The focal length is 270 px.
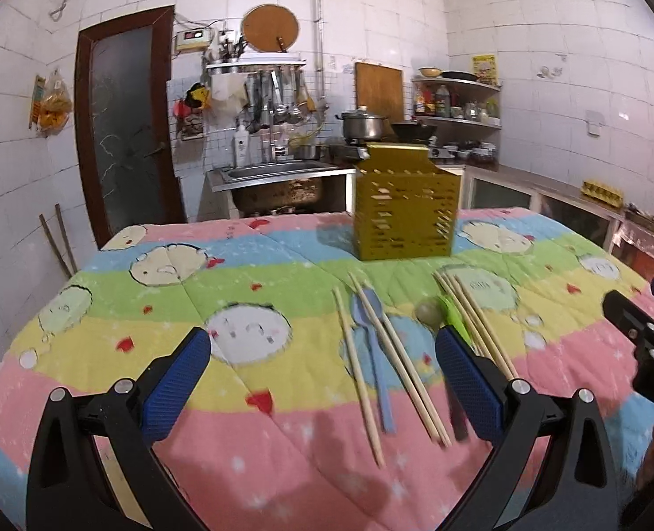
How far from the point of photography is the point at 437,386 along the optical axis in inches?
7.80

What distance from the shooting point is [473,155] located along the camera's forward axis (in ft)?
5.678

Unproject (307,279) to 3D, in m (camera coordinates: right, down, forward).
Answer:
(-0.026, 0.018, 0.354)

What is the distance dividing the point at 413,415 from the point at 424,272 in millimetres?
220

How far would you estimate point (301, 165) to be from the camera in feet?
4.601

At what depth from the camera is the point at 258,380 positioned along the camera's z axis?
212mm

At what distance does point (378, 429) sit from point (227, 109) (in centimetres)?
154.3

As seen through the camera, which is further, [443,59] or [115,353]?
[443,59]

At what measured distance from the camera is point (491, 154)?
1.699 metres

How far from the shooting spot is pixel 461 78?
153.0 centimetres

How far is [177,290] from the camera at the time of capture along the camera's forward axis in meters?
0.325

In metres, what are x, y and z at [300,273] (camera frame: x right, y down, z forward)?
(-0.036, 0.010, 0.366)

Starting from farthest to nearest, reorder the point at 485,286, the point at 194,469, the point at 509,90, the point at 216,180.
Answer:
1. the point at 509,90
2. the point at 216,180
3. the point at 485,286
4. the point at 194,469

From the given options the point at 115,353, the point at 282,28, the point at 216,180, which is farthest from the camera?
the point at 282,28

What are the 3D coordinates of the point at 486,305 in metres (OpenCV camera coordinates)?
(0.191, 0.049, 0.285)

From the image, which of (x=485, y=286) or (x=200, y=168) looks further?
(x=200, y=168)

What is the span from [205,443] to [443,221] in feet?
1.310

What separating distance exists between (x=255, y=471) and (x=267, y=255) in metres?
0.313

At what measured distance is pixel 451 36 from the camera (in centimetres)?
164.2

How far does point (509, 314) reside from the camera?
26.6 centimetres

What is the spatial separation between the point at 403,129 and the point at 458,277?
149.5 centimetres

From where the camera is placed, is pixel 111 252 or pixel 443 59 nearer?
pixel 111 252

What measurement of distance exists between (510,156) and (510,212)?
1.661m
